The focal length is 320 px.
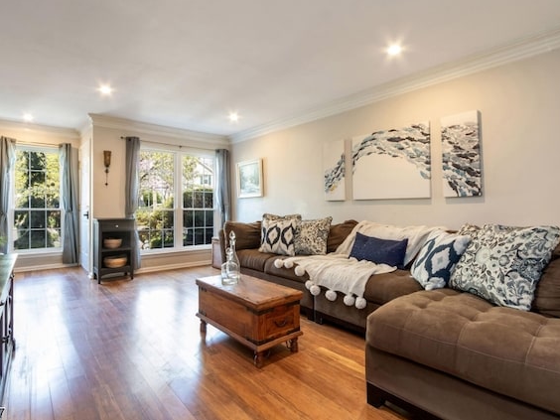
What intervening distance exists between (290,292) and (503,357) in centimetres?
138

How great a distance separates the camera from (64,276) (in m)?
4.78

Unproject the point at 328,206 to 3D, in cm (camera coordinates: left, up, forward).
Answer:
(-64, 5, 435)

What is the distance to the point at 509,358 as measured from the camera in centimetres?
135

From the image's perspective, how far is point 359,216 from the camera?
3976mm

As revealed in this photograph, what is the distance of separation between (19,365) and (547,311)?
3.34 meters

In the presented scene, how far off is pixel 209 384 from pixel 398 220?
2.59 meters

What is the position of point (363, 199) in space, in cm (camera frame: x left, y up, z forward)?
(-100, 13, 390)

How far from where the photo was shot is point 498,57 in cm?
288

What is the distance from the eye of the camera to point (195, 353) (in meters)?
2.33

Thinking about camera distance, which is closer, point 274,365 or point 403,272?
point 274,365

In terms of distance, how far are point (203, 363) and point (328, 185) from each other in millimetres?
2762

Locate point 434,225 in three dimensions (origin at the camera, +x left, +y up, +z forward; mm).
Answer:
(-1565, -161, 3315)

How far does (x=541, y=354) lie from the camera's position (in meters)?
1.32

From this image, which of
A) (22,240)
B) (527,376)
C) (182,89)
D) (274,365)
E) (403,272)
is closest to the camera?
(527,376)

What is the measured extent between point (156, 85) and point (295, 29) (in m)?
1.86

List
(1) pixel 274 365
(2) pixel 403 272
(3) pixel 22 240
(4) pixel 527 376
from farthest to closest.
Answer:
(3) pixel 22 240
(2) pixel 403 272
(1) pixel 274 365
(4) pixel 527 376

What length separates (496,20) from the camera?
2425 millimetres

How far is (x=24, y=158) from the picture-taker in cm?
526

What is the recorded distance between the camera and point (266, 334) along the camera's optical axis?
7.34 feet

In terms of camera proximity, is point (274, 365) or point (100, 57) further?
point (100, 57)

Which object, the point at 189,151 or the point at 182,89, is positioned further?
the point at 189,151

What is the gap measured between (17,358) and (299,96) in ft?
12.2
